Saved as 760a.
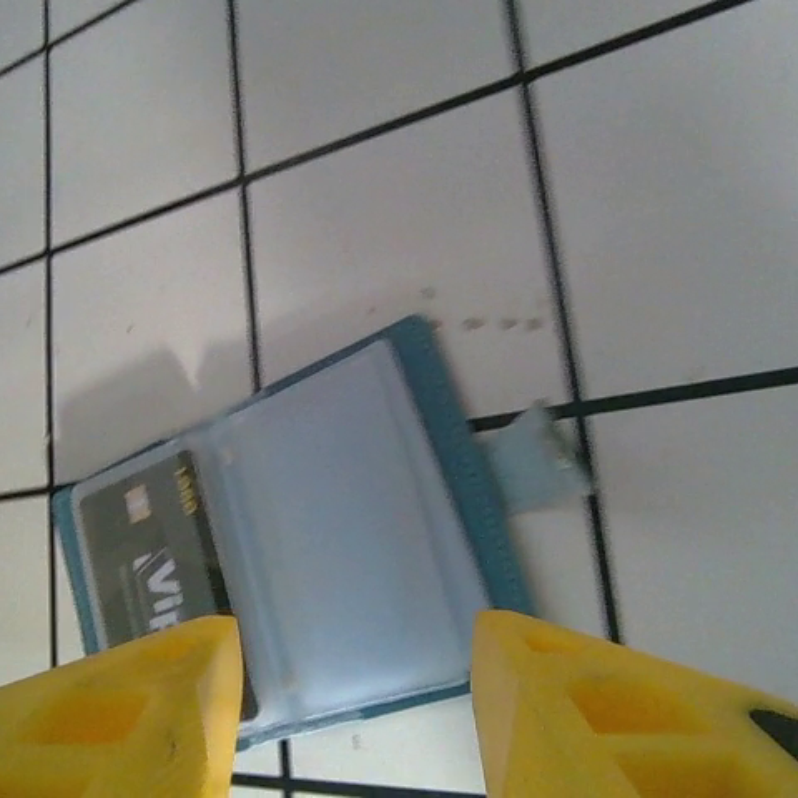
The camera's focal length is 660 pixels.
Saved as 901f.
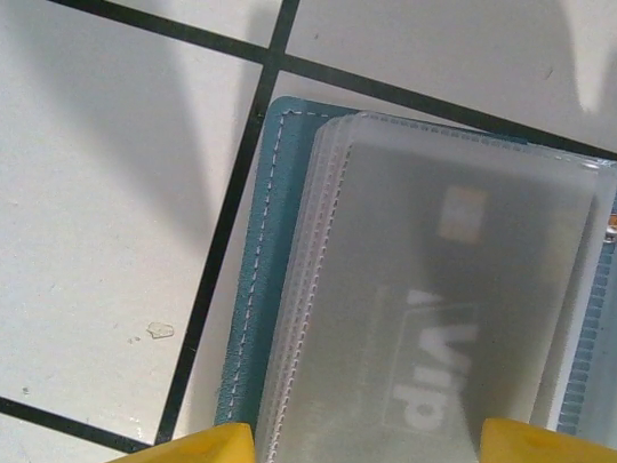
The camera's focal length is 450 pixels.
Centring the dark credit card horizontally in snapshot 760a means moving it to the right.
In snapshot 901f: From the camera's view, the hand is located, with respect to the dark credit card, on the left.
